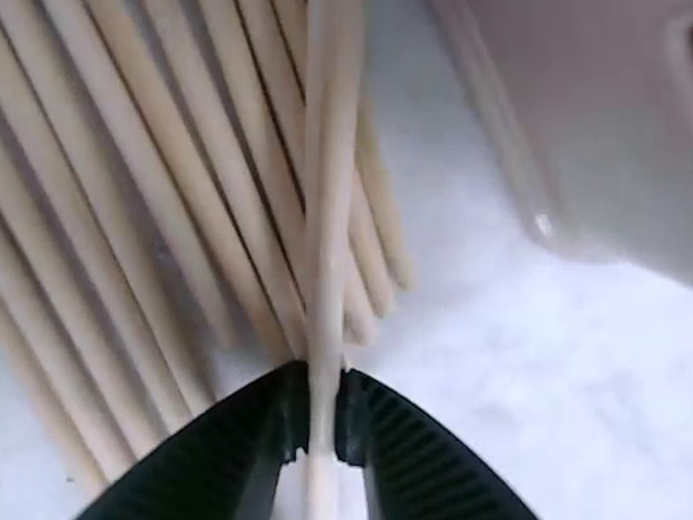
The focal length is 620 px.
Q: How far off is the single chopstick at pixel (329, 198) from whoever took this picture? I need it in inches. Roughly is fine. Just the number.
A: 5
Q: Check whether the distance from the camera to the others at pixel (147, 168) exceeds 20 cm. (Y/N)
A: N
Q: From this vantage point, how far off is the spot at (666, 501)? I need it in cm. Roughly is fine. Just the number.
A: 16
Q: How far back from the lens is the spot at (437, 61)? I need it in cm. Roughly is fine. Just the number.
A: 12
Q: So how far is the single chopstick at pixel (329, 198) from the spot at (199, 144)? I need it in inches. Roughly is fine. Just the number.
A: 1
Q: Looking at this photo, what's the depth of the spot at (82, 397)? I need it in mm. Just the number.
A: 124
